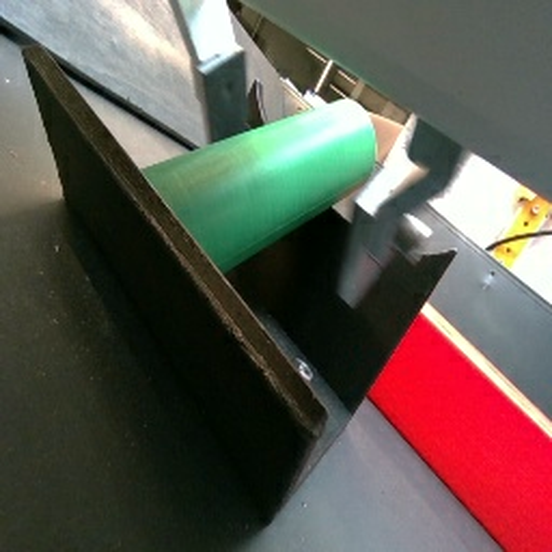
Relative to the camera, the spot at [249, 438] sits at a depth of 76 millimetres.
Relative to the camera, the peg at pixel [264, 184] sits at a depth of 109 millimetres.
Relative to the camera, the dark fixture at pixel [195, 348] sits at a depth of 80 millimetres.
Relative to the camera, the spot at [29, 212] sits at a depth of 111 millimetres.
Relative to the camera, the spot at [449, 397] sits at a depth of 183 millimetres.
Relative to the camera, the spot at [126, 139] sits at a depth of 249 millimetres.
